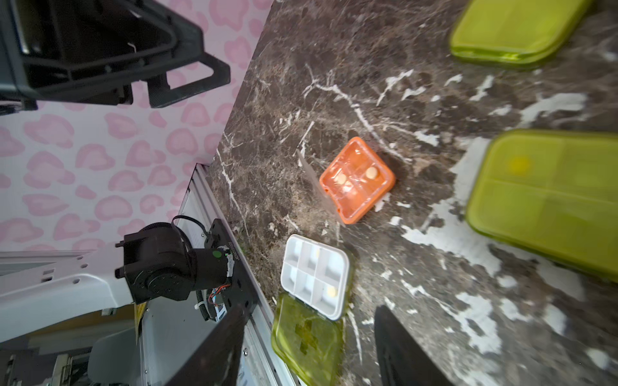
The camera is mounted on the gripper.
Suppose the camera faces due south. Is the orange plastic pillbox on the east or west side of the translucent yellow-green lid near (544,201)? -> east
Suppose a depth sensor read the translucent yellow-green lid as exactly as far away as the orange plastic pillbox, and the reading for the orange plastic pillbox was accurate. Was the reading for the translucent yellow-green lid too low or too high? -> too high
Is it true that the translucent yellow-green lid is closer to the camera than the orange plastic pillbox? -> yes
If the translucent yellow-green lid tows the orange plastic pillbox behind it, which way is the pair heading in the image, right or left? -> right
